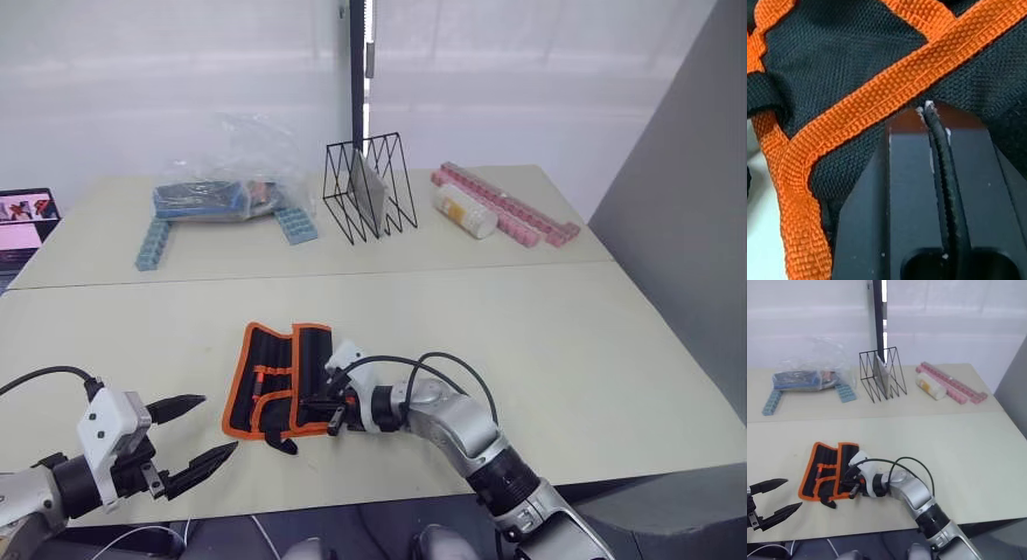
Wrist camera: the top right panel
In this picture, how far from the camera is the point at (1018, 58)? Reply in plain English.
From where the picture was taken, the point at (1018, 58) is about 96 millimeters away.
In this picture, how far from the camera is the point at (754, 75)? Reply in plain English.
From where the picture was taken, the point at (754, 75) is about 122 millimeters away.
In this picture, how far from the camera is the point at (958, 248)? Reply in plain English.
From where the picture was taken, the point at (958, 248) is about 62 millimeters away.
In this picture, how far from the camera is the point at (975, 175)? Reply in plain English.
From where the picture was taken, the point at (975, 175) is about 72 millimeters away.
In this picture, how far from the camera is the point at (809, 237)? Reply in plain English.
From where the picture was taken, the point at (809, 237) is about 98 millimeters away.
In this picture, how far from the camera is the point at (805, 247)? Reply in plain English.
From where the picture was taken, the point at (805, 247) is about 97 millimeters away.
